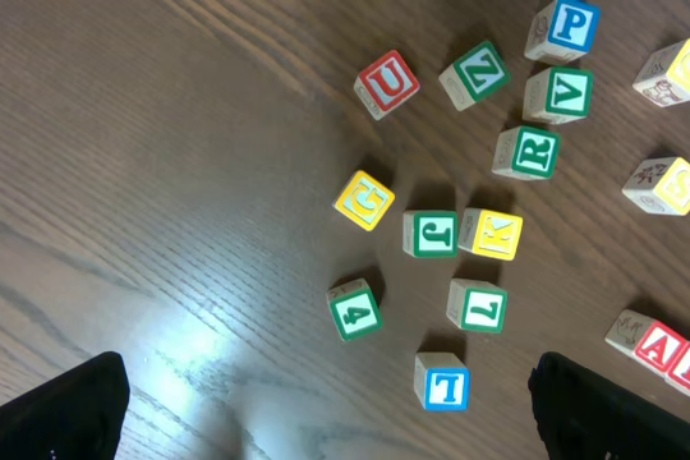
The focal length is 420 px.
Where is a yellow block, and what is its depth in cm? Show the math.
Pixel: (497, 228)
Edge pixels: (492, 257), (502, 214)
Size in the image = √((502 − 492)² + (257 − 214)²) = 44 px
Real size ≈ 3.0 cm
Depth = focal length × real size / size in the image = 420 × 3.0 / 44 = 28.6 cm
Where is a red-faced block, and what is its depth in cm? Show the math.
Pixel: (659, 346)
Edge pixels: (647, 366), (671, 330)
Size in the image = √((671 − 647)² + (366 − 330)²) = 43 px
Real size ≈ 3.0 cm
Depth = focal length × real size / size in the image = 420 × 3.0 / 43 = 29.3 cm
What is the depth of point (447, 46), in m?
0.294
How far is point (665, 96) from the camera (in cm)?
29.1
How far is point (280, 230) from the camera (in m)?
0.300
